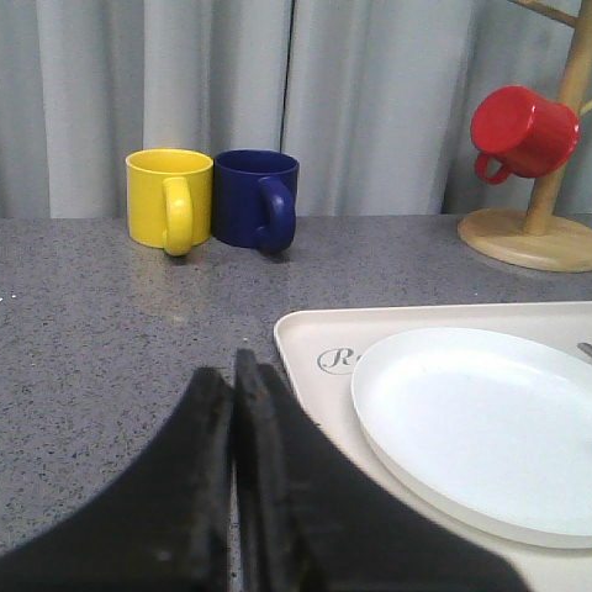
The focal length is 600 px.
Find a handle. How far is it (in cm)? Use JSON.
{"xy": [176, 234], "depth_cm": 56.9}
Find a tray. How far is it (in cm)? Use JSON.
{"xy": [322, 344], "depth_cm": 46.7}
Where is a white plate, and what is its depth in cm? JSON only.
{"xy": [497, 426], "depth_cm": 38.9}
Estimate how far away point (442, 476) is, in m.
0.348
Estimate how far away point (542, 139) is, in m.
0.548
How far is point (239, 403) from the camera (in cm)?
11.1
